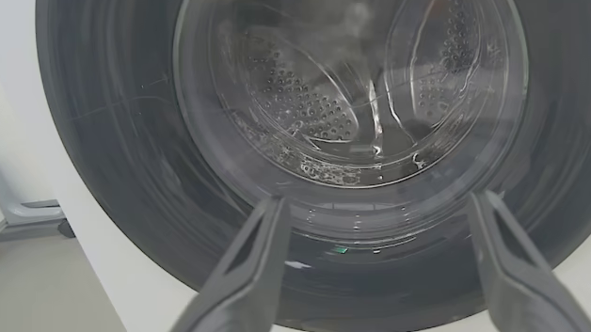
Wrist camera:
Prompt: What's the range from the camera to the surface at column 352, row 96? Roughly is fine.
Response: 0.45 m or so.

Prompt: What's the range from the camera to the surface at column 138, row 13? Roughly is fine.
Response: 0.38 m or so.

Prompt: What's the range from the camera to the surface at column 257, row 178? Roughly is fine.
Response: 0.47 m or so.

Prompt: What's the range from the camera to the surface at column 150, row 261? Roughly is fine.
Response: 0.51 m or so.

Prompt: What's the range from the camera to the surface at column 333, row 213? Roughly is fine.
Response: 0.48 m or so.

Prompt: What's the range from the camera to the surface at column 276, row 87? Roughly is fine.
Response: 0.45 m or so.

